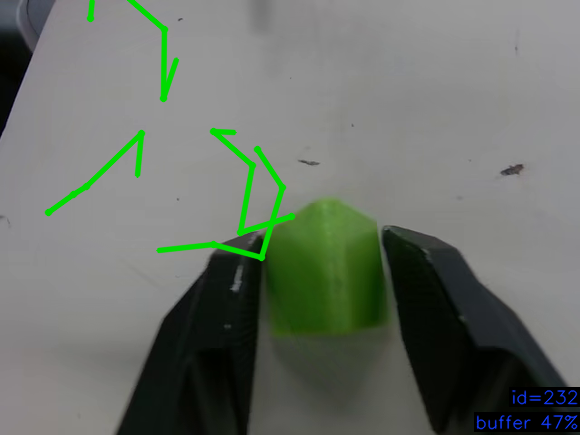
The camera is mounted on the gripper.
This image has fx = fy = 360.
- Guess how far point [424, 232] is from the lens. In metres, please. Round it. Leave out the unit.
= 0.10
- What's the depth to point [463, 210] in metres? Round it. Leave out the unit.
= 0.10
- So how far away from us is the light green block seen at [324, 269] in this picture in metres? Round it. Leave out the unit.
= 0.08
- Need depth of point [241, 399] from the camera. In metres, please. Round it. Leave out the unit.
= 0.07
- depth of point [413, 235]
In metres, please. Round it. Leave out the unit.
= 0.09
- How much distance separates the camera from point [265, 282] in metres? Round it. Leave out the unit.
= 0.10
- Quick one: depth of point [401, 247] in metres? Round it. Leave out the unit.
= 0.08
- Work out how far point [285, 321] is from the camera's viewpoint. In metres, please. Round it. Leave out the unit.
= 0.09
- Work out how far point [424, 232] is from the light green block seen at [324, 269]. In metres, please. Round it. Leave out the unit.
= 0.04
